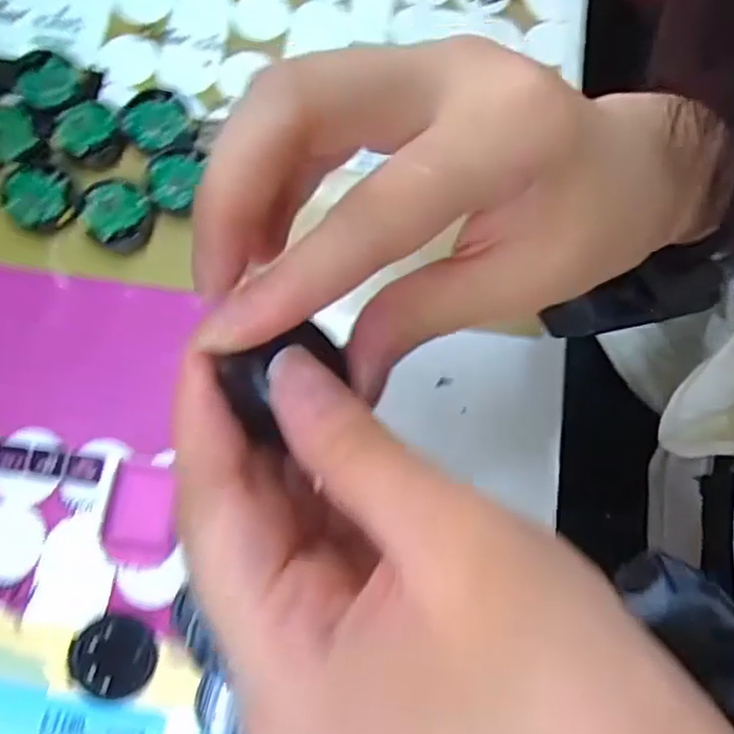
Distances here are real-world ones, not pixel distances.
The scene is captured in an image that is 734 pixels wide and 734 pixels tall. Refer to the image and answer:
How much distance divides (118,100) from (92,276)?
0.296ft

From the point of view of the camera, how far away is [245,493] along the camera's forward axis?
0.399 ft

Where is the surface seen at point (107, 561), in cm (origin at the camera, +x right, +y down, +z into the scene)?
(-9.6, 7.2, 24.3)

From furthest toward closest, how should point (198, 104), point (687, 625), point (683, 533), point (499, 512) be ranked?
point (198, 104) → point (683, 533) → point (687, 625) → point (499, 512)

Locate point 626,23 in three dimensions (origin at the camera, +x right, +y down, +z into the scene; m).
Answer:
(0.205, -0.271, 0.520)

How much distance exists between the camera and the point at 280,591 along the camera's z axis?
111 mm

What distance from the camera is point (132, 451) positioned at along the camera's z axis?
25.6 centimetres

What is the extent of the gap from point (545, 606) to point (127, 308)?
0.696 feet

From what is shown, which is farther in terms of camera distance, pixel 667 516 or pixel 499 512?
pixel 667 516

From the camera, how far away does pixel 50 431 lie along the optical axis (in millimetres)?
258

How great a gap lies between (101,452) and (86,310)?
5.9 centimetres

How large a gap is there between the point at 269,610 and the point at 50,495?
0.579 ft

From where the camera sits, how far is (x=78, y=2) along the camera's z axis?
315 mm

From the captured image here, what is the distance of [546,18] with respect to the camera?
1.042 feet

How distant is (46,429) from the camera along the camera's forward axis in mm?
258

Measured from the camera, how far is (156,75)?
305 millimetres

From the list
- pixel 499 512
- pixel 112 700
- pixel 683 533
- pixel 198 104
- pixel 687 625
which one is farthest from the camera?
pixel 198 104

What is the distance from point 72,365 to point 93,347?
1.1 centimetres

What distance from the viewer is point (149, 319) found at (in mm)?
267

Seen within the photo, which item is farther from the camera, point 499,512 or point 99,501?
point 99,501

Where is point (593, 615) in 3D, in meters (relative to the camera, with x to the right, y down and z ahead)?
(0.040, 0.043, 0.115)

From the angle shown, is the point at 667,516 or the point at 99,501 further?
the point at 667,516
